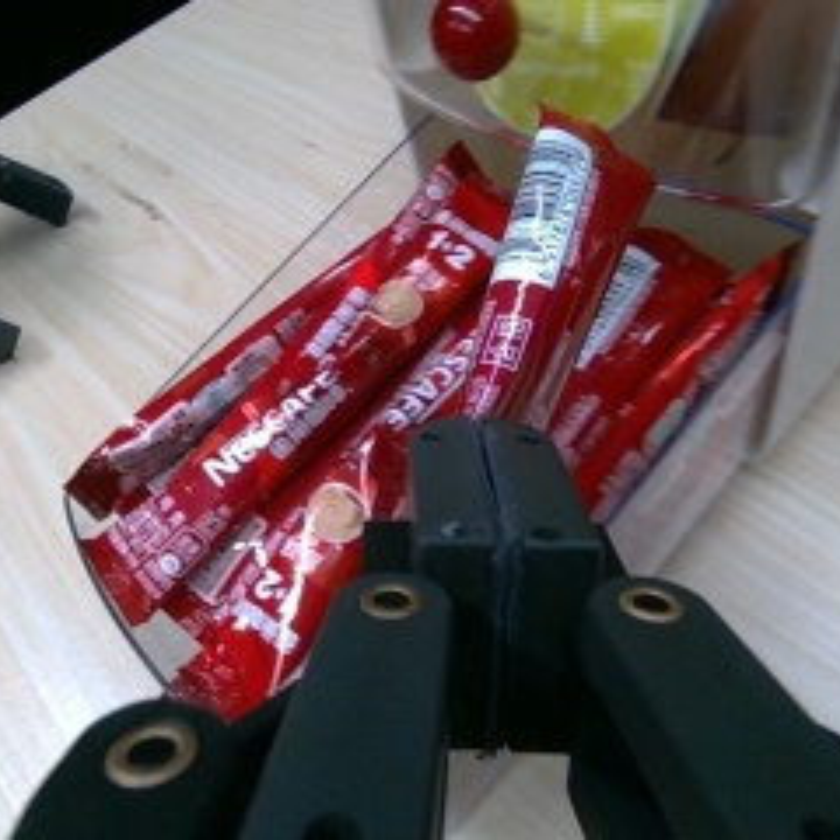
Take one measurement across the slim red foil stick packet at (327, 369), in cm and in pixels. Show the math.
Physical span ≈ 14.4 cm
Edges: (107, 590), (498, 199)
Span in pixels = √((498 − 107)² + (590 − 199)²) = 553 px
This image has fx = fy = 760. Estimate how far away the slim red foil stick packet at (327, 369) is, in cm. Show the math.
Distance from the camera = focal length × physical span ÷ span in pixels = 760 × 14.4 ÷ 553 = 19.8 cm
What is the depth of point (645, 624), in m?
0.07
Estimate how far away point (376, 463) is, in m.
0.18
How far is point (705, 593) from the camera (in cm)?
20.8
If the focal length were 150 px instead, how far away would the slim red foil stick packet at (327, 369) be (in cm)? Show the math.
Distance from the camera = focal length × physical span ÷ span in pixels = 150 × 14.4 ÷ 553 = 3.9 cm
